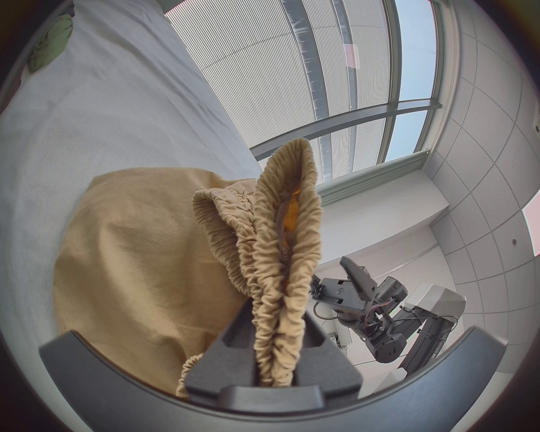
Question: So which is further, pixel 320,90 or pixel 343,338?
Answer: Looks like pixel 343,338.

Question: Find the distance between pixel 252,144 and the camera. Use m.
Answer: Close to 1.32 m.

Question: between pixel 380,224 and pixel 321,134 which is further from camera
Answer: Pixel 380,224, it's more distant.

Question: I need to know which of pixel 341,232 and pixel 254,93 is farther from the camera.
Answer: It's pixel 341,232.

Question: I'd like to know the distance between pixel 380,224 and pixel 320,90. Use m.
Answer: Close to 1.77 m.

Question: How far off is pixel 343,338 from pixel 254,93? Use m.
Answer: Close to 3.00 m.

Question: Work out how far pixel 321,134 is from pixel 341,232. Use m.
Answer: That's roughly 1.27 m.

